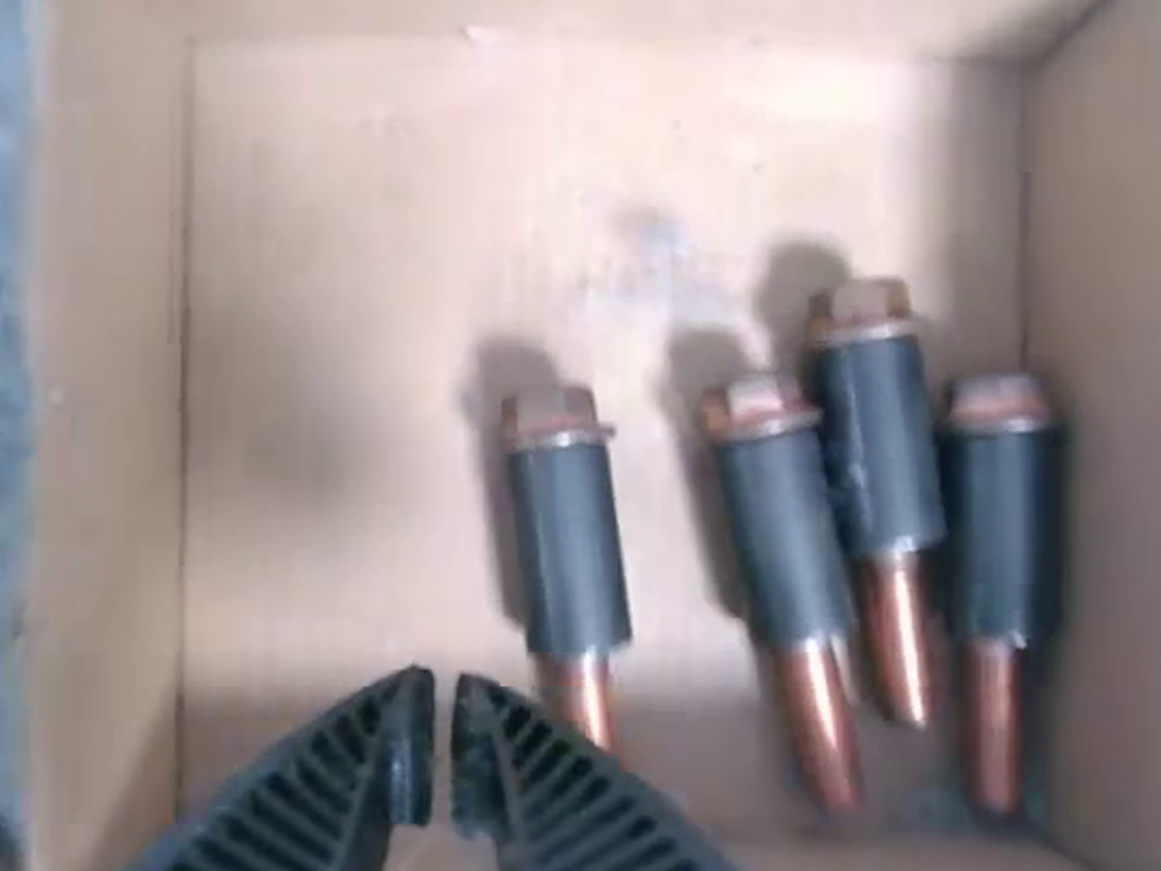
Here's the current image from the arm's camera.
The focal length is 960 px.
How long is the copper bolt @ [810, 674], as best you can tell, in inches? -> 1.2in
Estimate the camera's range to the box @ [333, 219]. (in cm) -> 17.2cm
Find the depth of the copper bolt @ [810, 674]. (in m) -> 0.164m
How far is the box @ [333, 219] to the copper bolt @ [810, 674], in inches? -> 4.5in
